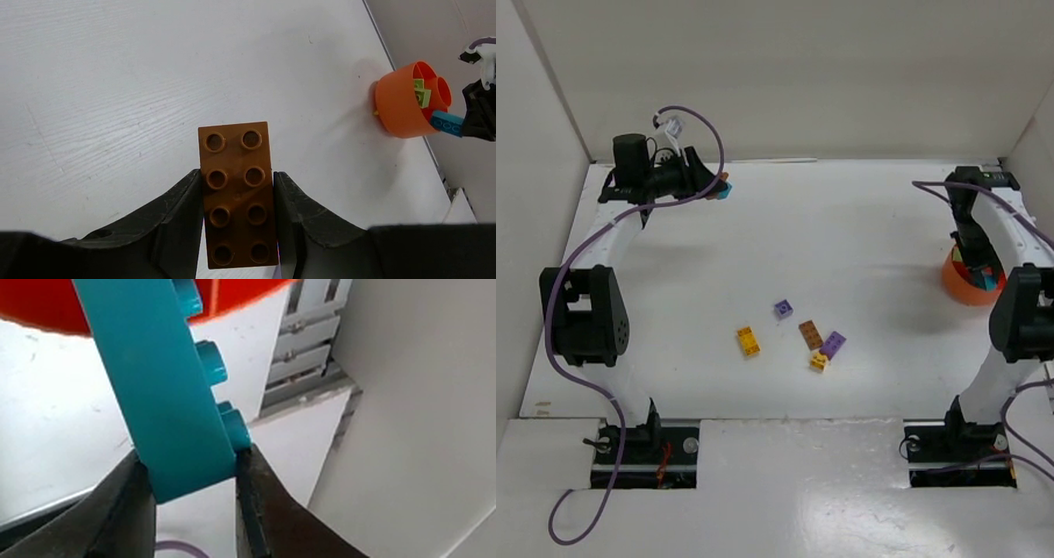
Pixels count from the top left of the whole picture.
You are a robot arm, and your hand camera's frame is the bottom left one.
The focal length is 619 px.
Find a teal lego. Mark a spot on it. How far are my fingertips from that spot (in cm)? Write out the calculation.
Where the fingertips would meet: pixel (196, 456), depth ≈ 14.9 cm
Teal lego: pixel (147, 342), depth ≈ 12.4 cm
Forward = object depth − fingertip depth = 12.4 − 14.9 = -2.5 cm
Right of the fingertips ≈ -0.9 cm
Down from the fingertips ≈ -2.6 cm
Straight-line distance = √(forward² + right² + down²) = √((-2.5)² + (-0.9)² + (-2.6)²) = 3.7 cm
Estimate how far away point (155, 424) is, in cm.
12.7
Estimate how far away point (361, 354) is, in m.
0.461
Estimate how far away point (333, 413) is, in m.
0.496
